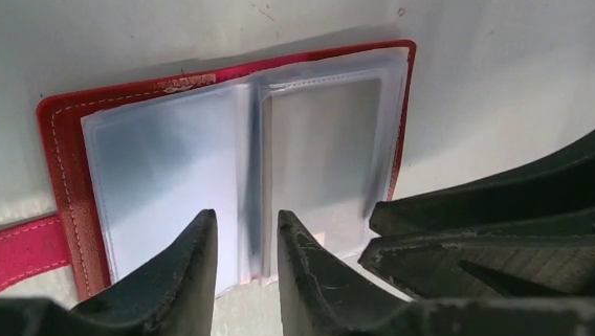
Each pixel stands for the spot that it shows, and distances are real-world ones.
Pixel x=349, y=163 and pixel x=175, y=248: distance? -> Somewhere around 11.1 cm.
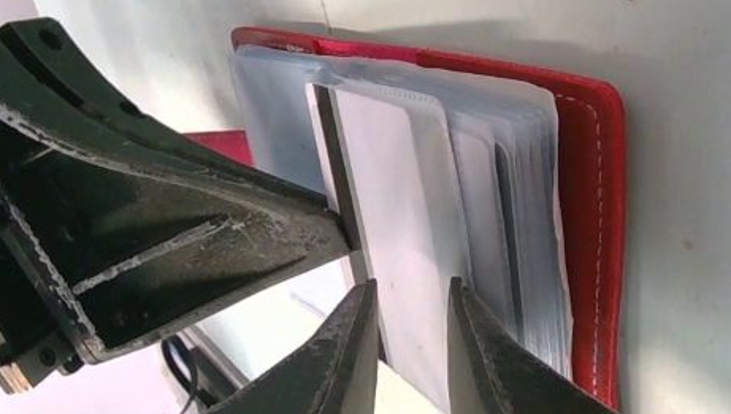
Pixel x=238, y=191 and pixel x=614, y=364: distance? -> Somewhere around 11.1 cm.
